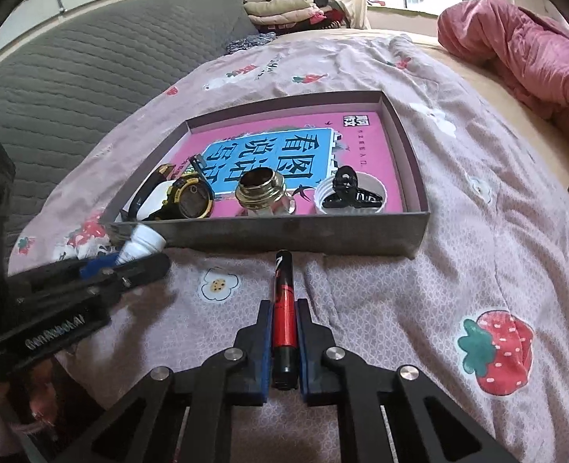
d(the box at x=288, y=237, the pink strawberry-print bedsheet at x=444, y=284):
4.1 inches
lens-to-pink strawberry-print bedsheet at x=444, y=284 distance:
4.6 inches
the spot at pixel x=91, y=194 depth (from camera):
12.5 inches
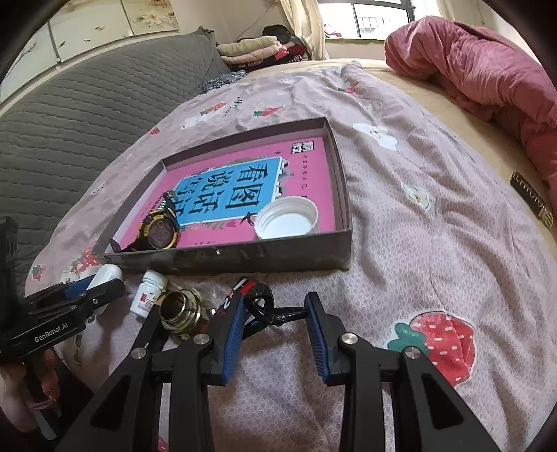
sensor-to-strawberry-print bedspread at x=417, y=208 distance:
6.6 inches
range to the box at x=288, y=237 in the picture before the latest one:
6.1 inches
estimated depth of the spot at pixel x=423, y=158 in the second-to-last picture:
7.8 inches
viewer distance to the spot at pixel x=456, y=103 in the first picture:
10.1 inches
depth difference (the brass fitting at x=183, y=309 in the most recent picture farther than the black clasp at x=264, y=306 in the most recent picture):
1.1 inches
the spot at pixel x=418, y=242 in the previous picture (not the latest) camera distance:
5.2 inches
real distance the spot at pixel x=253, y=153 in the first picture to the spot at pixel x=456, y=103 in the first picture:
12.4 inches
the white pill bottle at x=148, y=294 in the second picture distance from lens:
6.7 inches
